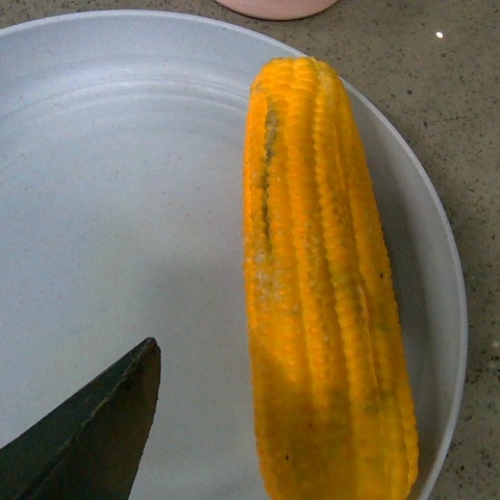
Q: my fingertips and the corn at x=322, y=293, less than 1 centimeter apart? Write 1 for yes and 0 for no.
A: 0
